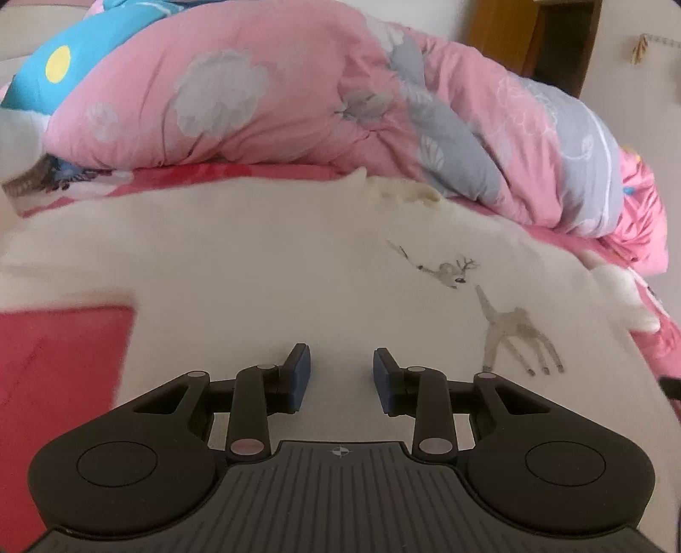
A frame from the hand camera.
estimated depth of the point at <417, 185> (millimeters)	397
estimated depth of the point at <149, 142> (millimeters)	263
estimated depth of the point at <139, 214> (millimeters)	235
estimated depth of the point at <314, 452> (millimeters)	60
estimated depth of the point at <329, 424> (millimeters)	130
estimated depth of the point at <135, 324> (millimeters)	150
